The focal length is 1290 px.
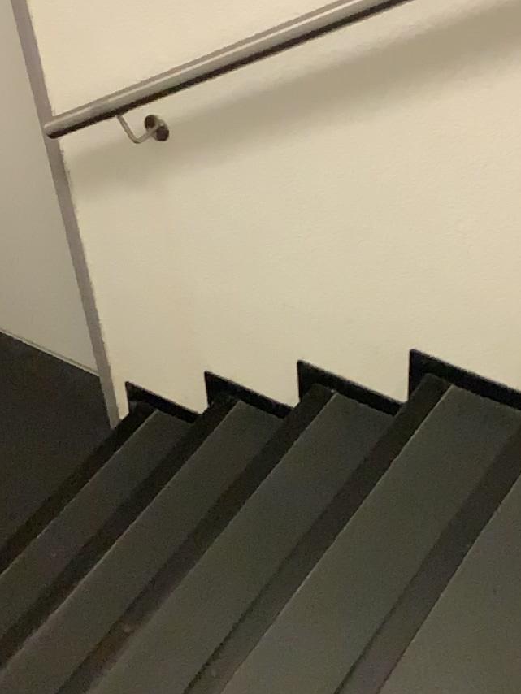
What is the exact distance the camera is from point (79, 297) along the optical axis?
10.3 ft

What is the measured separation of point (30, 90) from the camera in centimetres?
272

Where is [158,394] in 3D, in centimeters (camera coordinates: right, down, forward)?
(-25, 12, 321)

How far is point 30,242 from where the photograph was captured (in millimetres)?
3309

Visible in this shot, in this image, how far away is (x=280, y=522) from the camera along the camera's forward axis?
2.51 meters

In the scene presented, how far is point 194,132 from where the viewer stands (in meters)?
2.52

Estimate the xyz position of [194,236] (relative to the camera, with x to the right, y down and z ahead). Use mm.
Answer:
(-137, -232, 2728)

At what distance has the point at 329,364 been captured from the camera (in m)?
2.71

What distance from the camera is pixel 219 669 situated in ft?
7.05

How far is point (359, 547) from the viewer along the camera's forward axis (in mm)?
2293

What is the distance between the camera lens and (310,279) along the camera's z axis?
259cm
